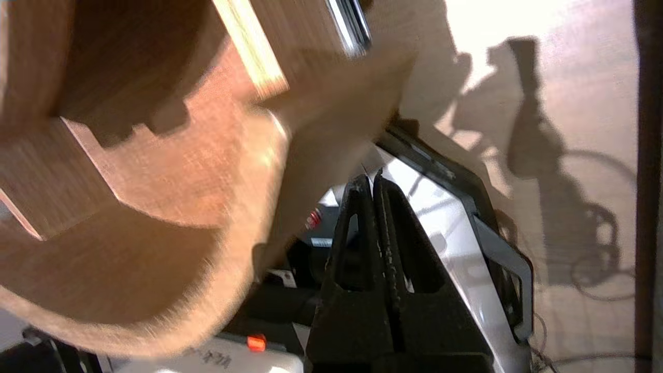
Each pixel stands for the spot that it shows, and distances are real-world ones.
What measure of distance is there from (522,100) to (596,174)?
205 mm

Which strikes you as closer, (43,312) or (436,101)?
(43,312)

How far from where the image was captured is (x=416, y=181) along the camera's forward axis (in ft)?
1.610

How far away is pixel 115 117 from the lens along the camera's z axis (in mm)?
261

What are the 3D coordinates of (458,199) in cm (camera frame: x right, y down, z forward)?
(18.0, 1.6, 48.2)

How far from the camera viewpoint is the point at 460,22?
0.664 meters

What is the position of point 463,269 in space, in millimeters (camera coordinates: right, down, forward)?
(201, 125, 515)

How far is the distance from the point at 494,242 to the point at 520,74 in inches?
14.14

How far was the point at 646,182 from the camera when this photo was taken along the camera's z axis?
61.7 cm

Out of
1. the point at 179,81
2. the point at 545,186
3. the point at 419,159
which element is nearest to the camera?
the point at 179,81

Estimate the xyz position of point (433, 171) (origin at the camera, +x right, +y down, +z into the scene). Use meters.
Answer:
(0.147, -0.025, 0.492)

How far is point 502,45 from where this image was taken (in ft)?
2.113

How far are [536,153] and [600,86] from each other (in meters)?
0.155

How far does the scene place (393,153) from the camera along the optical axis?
0.481 meters

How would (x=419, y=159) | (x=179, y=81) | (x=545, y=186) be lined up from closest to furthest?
(x=179, y=81), (x=419, y=159), (x=545, y=186)

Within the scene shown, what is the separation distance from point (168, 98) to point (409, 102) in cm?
62.8

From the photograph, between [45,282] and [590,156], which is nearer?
[45,282]

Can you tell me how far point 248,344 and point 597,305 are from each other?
810mm

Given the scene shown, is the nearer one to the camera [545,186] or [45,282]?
[45,282]

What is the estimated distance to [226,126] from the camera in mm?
220

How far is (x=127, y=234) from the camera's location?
11.46 inches

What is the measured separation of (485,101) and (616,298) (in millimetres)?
526

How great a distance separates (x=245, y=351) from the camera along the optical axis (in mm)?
348
